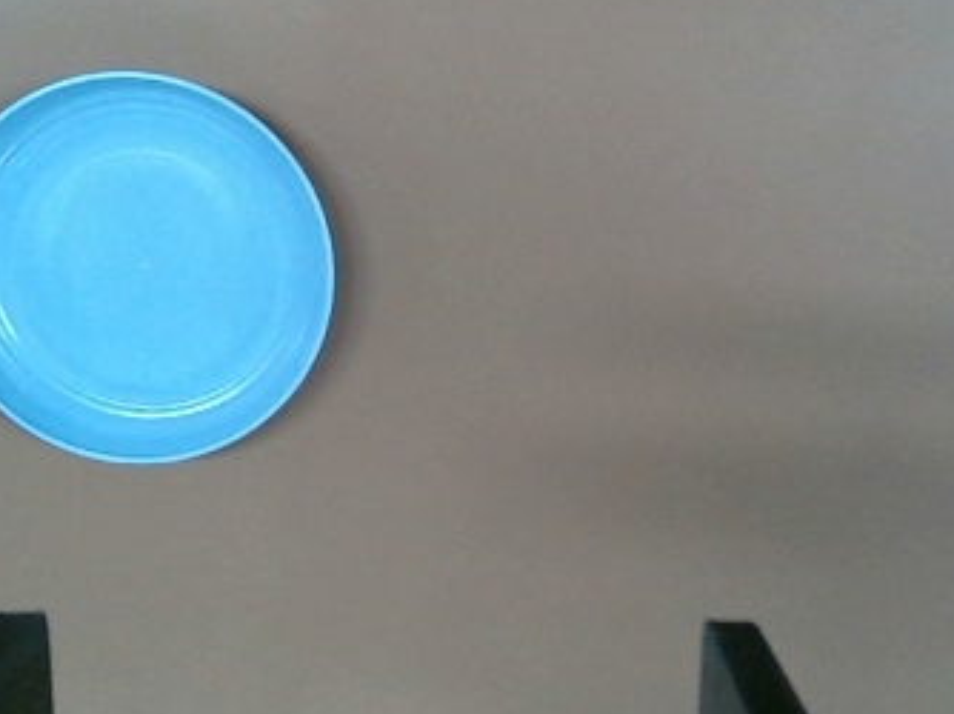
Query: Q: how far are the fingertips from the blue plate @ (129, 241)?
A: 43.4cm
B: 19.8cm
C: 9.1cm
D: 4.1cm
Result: A: 43.4cm
